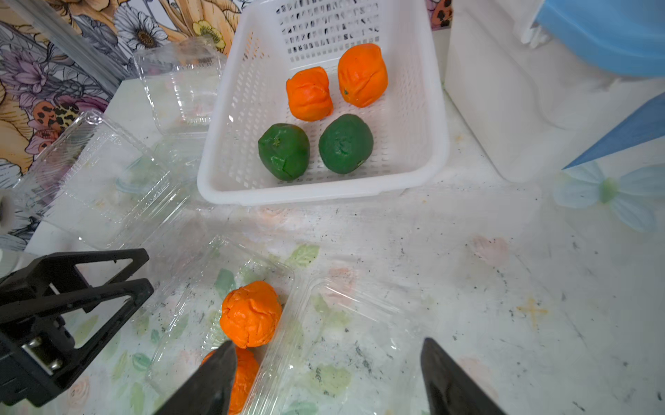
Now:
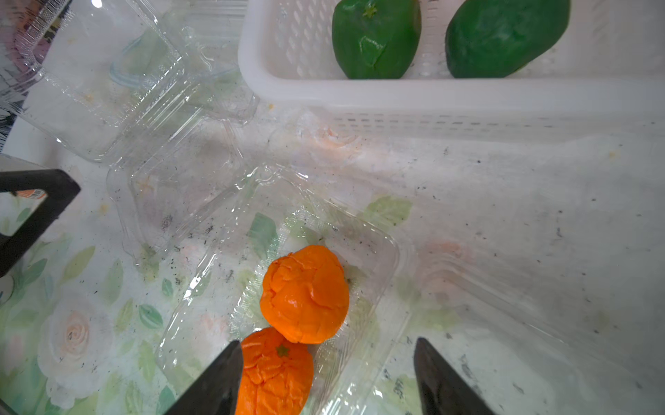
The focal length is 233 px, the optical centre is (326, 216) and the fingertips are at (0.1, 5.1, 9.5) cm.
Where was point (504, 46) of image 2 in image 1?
[340, 157]
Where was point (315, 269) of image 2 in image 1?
[256, 292]
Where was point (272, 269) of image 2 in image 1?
[228, 296]
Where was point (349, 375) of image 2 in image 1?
[285, 372]
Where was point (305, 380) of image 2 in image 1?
[249, 374]
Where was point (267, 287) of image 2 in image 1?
[225, 307]
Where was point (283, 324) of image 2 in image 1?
[235, 331]
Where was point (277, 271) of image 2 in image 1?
[231, 297]
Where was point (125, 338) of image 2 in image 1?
[120, 384]
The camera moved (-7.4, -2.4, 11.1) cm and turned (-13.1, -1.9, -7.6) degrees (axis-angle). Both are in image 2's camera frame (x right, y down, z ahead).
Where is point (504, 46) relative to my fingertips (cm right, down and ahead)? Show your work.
Same point in image 1: (340, 157)
Lens distortion: small
With the camera's turn undone = (340, 157) rotated by (13.1, 1.9, 7.6) degrees = (362, 99)
Disparity in x = 362 - 504 = -142 px
Pixels from centre = 362 - 326 = 36 px
Depth = (focal length * move right - pixels from centre * move ahead) / disparity = (233 * (-7.4) - 36 * 11.1) / (-142) = (-1724.2 - 399.6) / (-142) = -2123.8 / (-142) = 15.0 cm
Right of the camera ≈ 11.5 cm
Down from the camera ≈ -10.2 cm
From the fingertips = (right, down, depth) - fingertips = (11.5, -10.2, 15.0) - (0.1, 5.1, 9.5) = (11.4, -15.3, 5.5) cm
Would the fingertips close on that exact spot? no
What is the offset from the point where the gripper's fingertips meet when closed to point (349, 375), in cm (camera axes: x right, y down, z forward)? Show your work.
Same point in image 1: (285, 372)
Lens distortion: small
With the camera's turn undone = (285, 372) rotated by (13.1, 1.9, 7.6) degrees = (282, 298)
Disparity in y = 298 - 375 = -77 px
Pixels from centre = 298 - 216 = 82 px
Depth = (focal length * move down - pixels from centre * move ahead) / disparity = (233 * (-2.4) - 82 * 11.1) / (-77) = (-559.2 - 910.2) / (-77) = -1469.4 / (-77) = 19.1 cm
Right of the camera ≈ 1.9 cm
Down from the camera ≈ 12.2 cm
From the fingertips = (right, down, depth) - fingertips = (1.9, 12.2, 19.1) - (0.1, 5.1, 9.5) = (1.8, 7.1, 9.6) cm
Would the fingertips close on that exact spot? no
